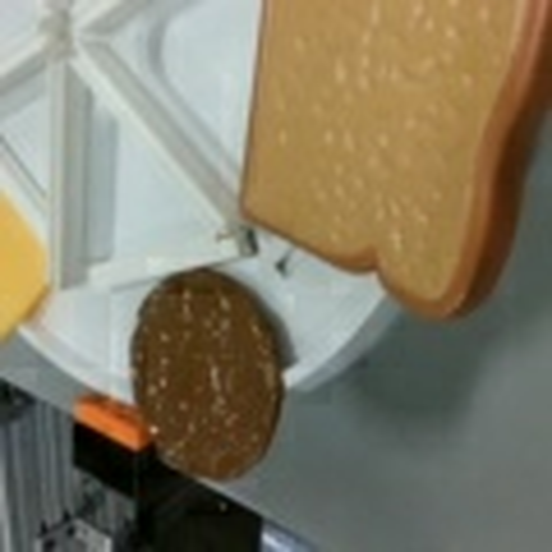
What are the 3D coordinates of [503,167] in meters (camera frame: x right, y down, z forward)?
(0.042, -0.027, 0.145)

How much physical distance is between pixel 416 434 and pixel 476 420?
0.030 m

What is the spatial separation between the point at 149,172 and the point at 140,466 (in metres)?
0.234

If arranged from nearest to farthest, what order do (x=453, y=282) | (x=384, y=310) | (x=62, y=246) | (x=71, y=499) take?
(x=453, y=282) < (x=384, y=310) < (x=62, y=246) < (x=71, y=499)

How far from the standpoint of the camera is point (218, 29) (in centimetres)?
21.0

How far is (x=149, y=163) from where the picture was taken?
240 mm

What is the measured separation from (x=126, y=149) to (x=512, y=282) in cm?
15.2

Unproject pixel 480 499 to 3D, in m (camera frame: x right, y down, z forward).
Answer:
(0.077, 0.085, 0.296)

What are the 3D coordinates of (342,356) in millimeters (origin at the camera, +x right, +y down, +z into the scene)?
(13, 17, 207)

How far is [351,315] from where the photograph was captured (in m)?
0.198

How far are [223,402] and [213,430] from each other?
1.1 cm

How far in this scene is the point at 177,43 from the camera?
0.221 metres

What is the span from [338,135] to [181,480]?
0.331 meters

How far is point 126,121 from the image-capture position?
0.214m

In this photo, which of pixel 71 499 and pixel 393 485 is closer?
pixel 393 485

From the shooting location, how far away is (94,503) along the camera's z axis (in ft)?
2.308

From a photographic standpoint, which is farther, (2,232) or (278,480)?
(278,480)

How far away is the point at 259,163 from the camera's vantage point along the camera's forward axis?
0.643ft

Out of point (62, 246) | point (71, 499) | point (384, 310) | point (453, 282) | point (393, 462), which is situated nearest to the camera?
point (453, 282)

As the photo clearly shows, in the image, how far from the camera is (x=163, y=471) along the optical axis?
43.6 centimetres

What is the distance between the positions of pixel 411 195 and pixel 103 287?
0.467 feet

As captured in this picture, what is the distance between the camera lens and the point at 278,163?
0.625 feet

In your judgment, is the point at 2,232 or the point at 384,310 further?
the point at 2,232
